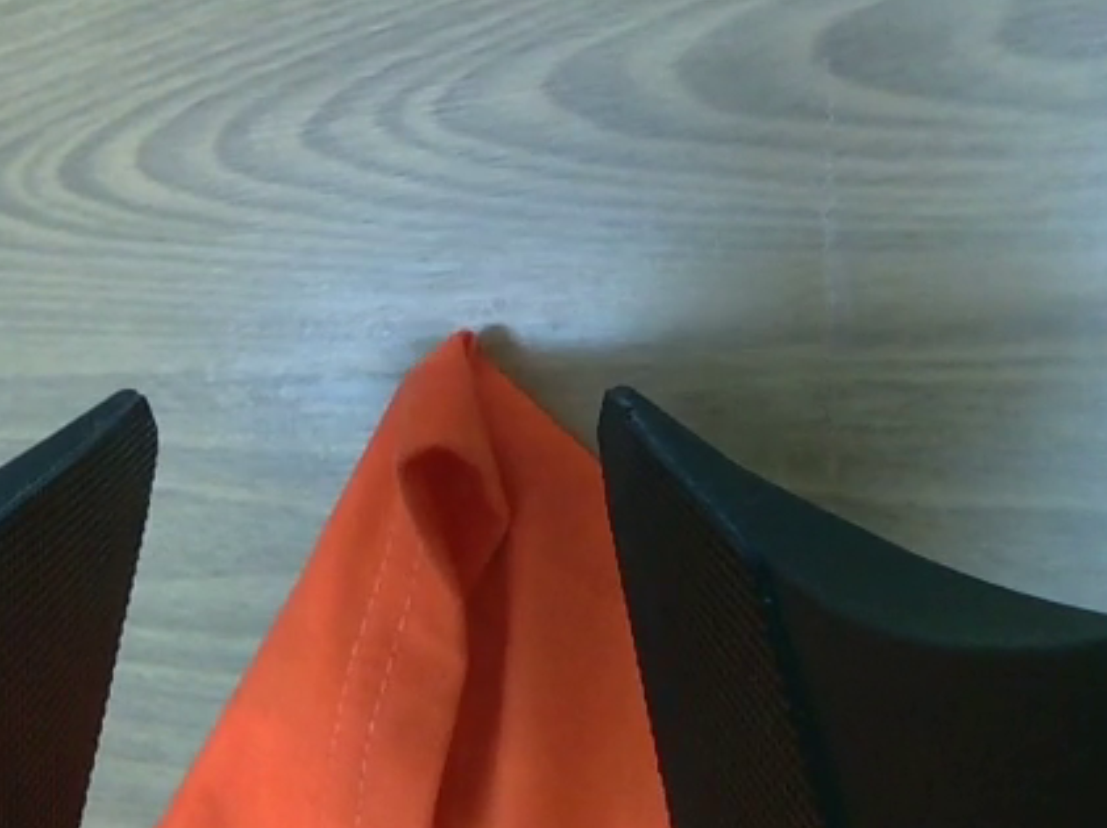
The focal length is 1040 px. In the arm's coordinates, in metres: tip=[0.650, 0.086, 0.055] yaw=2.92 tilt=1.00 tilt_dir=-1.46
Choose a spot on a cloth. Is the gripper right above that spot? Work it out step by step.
Cloth: at (432, 734)
Going straight down, the gripper lands at: (425, 400)
Gap right in the picture: about 0.000 m
Gap up in the picture: about -0.053 m
Picture right, in the arm's axes = (cos(yaw), sin(yaw)) = (cos(2.92), sin(2.92)) = (-0.976, 0.220)
Picture up, in the arm's axes = (-sin(yaw), cos(yaw)) = (-0.220, -0.976)
Move = gap right * picture right + gap up * picture up = 0.000 * (-0.976, 0.220) + (-0.053) * (-0.220, -0.976) = (0.012, 0.052) m
New position = tip + move = (0.650, 0.086) + (0.012, 0.052) = (0.662, 0.138) m
Length of the move = sqrt(0.012^2 + 0.052^2) = 0.053 m
Lined up (within 0.02 m)? 0.053 >= 0.02, so no
